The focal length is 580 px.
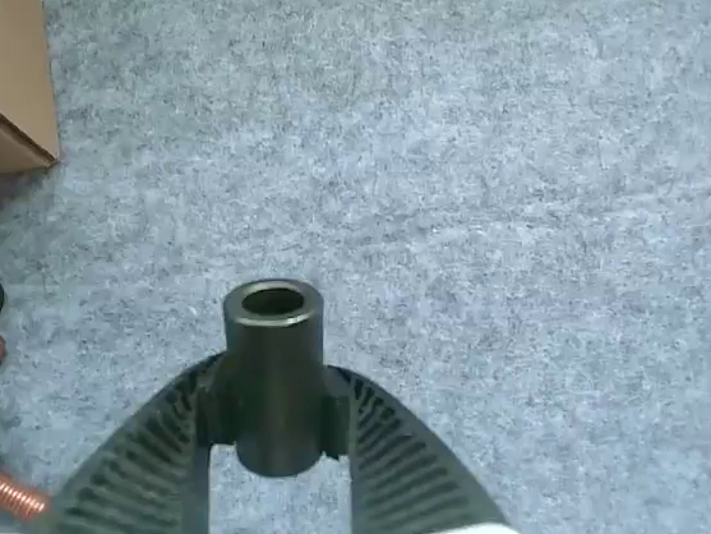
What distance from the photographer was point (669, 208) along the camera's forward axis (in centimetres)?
20.6

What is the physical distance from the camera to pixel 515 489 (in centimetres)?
18.4

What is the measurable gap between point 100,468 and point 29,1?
183 millimetres

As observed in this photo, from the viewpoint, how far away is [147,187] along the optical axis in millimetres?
196

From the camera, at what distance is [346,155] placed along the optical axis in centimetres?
20.3

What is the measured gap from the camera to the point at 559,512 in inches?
7.24

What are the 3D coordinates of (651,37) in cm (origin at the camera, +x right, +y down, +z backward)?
(10.9, -8.5, -21.9)

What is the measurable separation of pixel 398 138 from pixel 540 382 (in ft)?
0.311

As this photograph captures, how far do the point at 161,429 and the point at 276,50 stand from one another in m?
0.154

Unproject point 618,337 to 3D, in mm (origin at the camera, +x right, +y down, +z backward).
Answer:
(86, 23, -196)

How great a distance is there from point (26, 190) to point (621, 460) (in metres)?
0.214

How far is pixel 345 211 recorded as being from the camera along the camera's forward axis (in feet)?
0.652

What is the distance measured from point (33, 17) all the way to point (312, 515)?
19.3 centimetres

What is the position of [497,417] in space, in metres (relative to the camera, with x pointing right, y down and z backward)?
(0.045, 0.048, -0.188)

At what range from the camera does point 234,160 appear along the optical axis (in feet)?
0.655

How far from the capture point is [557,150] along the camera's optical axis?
208 millimetres

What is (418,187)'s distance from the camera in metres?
0.202

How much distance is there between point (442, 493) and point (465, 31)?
0.177m
